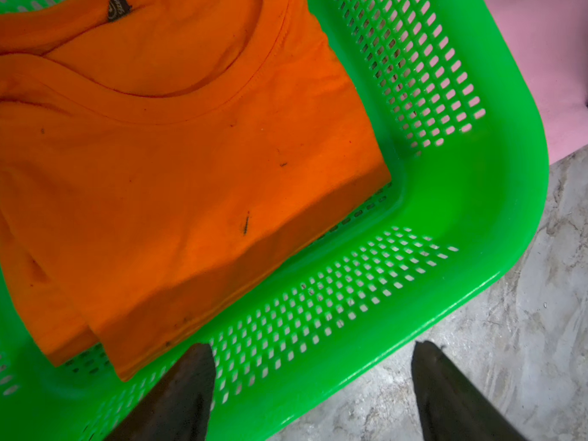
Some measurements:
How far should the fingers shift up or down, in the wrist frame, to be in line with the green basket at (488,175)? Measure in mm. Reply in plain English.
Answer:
Go 22 millimetres up.
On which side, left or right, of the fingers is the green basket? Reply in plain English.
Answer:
Right, as far as I can tell.
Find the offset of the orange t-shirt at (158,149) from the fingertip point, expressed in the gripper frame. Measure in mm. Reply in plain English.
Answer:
Head 107 millimetres to the left, 23 millimetres up and 124 millimetres forward.
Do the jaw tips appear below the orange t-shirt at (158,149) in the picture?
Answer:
Yes.
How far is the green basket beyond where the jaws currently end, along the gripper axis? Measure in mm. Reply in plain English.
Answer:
88 millimetres from the fingertips.
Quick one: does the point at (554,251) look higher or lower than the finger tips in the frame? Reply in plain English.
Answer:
The point at (554,251) is higher in the frame.
